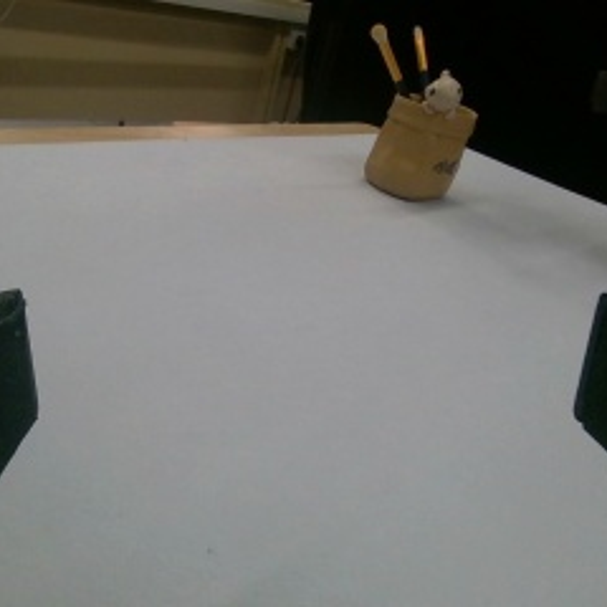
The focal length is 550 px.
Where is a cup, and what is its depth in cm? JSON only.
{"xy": [416, 153], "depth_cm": 45.7}
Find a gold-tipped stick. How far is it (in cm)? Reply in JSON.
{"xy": [380, 34], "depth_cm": 46.4}
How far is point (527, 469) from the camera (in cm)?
21.8
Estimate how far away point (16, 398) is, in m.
0.086
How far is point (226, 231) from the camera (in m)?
0.352
